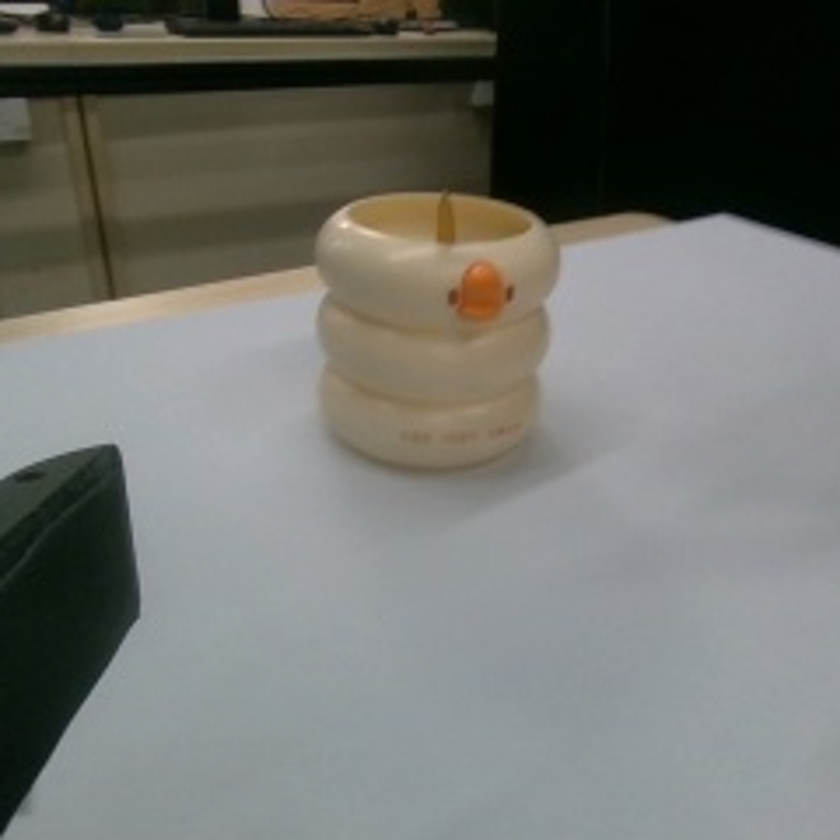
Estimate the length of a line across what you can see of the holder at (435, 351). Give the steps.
Actual size ~ 9.6 cm
Edges: (320, 330), (547, 330)
Size in pixels = 547 - 320 = 227 px
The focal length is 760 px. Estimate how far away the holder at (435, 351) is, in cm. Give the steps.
Distance from the camera = focal length * actual size / size in pixels = 760 * 9.6 / 227 = 32.1 cm
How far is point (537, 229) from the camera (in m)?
0.309
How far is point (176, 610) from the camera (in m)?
0.252
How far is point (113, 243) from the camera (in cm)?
147.8
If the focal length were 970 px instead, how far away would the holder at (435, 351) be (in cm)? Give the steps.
Distance from the camera = focal length * actual size / size in pixels = 970 * 9.6 / 227 = 41.0 cm
